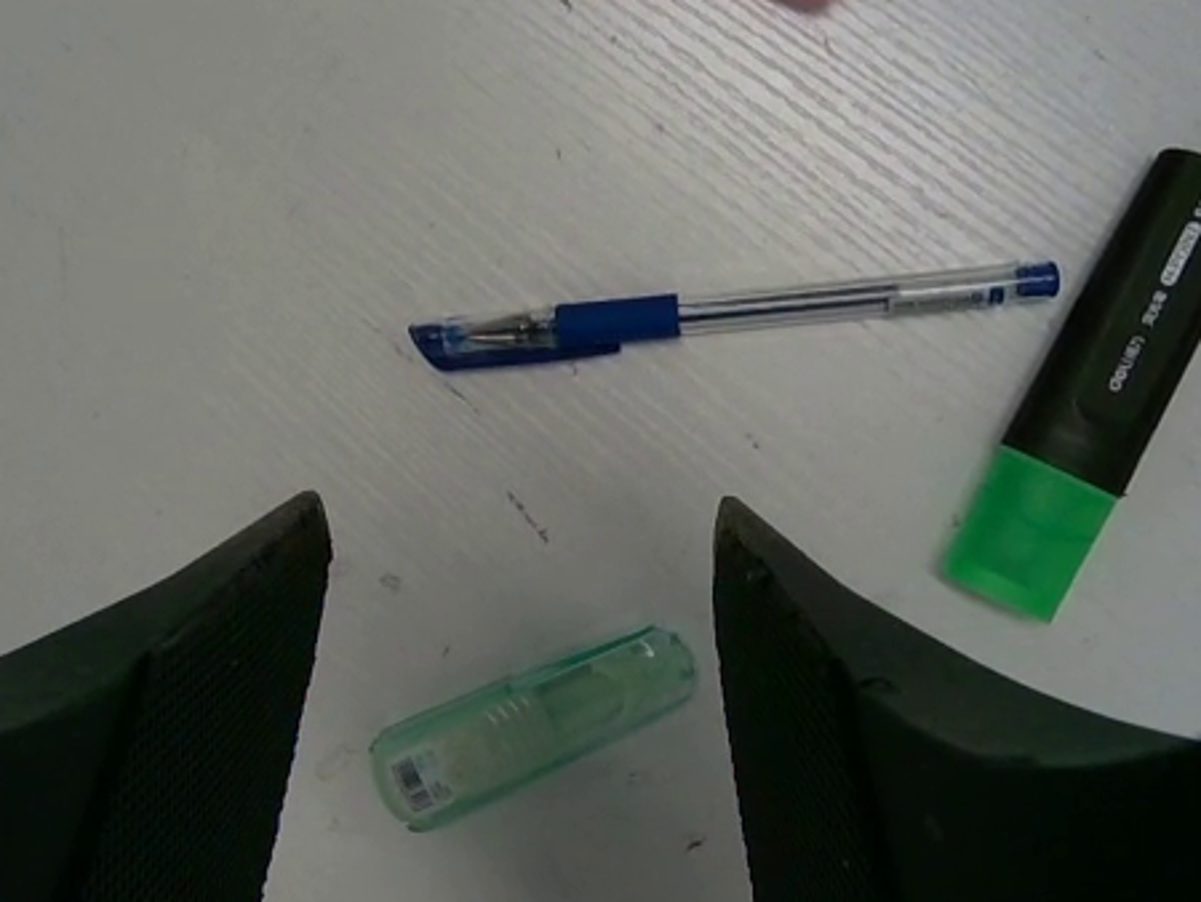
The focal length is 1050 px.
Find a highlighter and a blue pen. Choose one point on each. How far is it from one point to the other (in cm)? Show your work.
Highlighter: at (1079, 433), depth ≈ 22.3 cm
Blue pen: at (569, 332), depth ≈ 24.7 cm
Difference in the image plane ≈ 11.2 cm
Depth difference = 24.7 − 22.3 = 2.4 cm
Total distance = √(difference in the image plane² + depth difference²) = √(11.2² + 2.4²) = 11.5 cm
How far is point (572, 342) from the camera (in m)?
0.248
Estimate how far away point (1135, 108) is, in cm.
22.9
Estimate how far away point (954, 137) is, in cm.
23.6
